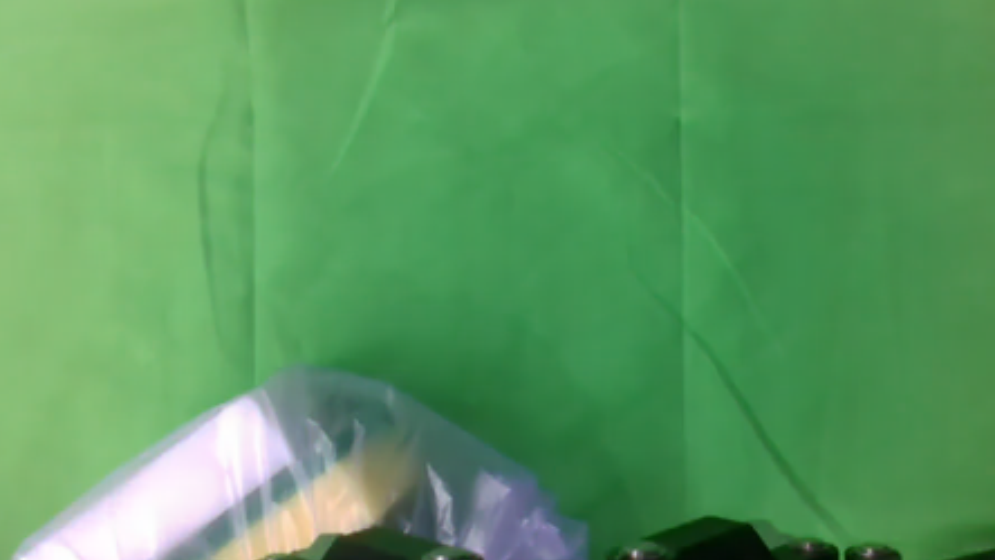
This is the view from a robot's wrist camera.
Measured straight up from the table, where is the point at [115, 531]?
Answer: 8.1 centimeters
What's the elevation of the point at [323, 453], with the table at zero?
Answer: 7.6 centimeters
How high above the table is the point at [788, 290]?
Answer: 0.0 centimeters
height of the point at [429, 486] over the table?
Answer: 7.4 centimeters
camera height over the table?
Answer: 42.6 centimeters
